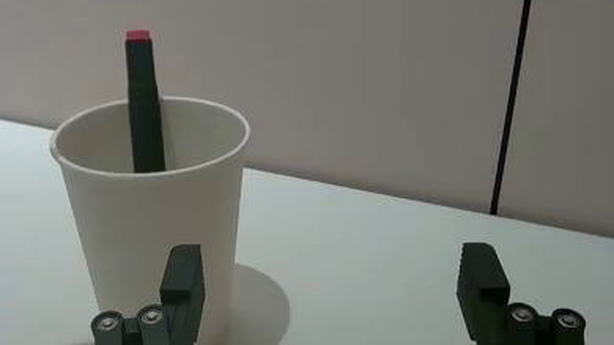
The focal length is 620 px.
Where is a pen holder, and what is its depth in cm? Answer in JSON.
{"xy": [153, 210], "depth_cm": 24.8}
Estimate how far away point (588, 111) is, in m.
0.392
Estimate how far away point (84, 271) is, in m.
0.369
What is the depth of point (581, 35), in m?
0.376
